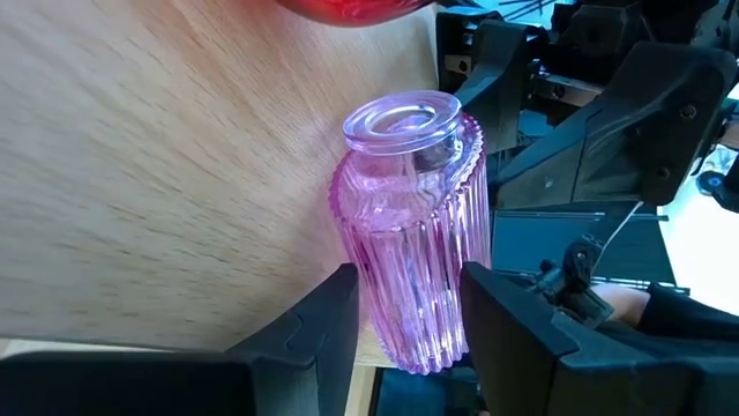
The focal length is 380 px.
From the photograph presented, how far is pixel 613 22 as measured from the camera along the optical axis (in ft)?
0.467

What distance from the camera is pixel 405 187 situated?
0.320ft

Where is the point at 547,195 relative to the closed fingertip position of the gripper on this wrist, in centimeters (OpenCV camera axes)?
(4.9, -2.4, 1.5)

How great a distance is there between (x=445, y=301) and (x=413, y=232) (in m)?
0.025

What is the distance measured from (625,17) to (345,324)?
15.2cm

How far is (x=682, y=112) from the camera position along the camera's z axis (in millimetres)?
112

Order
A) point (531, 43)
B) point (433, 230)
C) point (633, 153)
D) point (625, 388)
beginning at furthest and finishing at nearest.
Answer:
point (531, 43), point (633, 153), point (433, 230), point (625, 388)

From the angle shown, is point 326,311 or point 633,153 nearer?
point 326,311

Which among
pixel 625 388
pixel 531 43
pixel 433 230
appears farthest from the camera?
pixel 531 43

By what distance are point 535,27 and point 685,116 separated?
8.3 centimetres

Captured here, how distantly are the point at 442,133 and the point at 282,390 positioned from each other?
0.075 meters

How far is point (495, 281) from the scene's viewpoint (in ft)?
0.298

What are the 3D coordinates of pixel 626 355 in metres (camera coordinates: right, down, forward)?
(0.040, 0.022, 0.058)

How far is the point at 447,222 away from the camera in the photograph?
0.095 meters

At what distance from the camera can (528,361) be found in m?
0.067

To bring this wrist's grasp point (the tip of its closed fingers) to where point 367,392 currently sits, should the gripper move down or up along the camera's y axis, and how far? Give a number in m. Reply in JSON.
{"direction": "down", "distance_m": 0.233}

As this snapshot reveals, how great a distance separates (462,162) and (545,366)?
0.174 feet

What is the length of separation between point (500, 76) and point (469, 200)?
9.2 cm

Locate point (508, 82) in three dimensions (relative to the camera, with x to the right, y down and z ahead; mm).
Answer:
(61, -58, 167)

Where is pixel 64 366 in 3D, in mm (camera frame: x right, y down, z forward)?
(-29, 15, 35)

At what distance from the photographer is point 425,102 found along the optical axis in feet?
0.351

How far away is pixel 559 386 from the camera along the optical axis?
5.8 cm

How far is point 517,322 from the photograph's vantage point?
70 mm

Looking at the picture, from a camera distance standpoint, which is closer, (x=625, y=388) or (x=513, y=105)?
(x=625, y=388)

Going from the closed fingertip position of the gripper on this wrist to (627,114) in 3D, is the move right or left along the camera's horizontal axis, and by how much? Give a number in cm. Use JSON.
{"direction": "right", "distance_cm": 6.7}

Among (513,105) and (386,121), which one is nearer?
(386,121)

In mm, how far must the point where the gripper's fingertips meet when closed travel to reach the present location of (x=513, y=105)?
110
